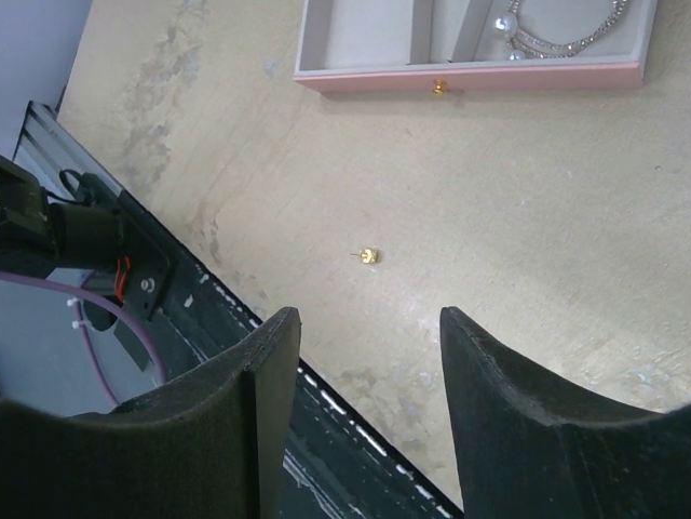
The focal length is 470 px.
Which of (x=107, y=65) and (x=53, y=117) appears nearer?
(x=107, y=65)

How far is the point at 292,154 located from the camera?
1.235 feet

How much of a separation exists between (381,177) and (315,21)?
0.12 meters

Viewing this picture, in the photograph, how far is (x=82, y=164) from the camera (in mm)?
568

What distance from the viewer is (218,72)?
0.43 meters

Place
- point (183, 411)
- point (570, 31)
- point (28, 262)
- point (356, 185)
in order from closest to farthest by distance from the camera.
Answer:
1. point (183, 411)
2. point (570, 31)
3. point (356, 185)
4. point (28, 262)

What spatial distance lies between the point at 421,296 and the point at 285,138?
0.570 feet

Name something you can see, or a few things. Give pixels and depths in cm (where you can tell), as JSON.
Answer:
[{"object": "tiny gold stud", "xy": [368, 256], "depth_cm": 32.7}, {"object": "pulled-out drawer", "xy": [469, 78], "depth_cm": 26.9}, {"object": "black rail", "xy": [233, 337]}]

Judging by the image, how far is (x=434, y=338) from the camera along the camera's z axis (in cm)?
29.6

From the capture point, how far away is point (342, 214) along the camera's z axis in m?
0.34

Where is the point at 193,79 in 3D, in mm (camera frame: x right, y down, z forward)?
(-143, -171, 456)

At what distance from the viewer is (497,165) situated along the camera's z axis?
10.92 inches

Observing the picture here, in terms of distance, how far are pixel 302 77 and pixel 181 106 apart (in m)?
0.19

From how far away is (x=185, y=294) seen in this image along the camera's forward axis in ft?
1.45

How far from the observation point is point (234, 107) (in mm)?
419

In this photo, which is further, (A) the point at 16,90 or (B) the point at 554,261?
(A) the point at 16,90

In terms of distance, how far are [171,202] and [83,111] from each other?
0.22 metres

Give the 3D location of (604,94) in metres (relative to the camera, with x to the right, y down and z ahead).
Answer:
(0.140, -0.089, 0.245)
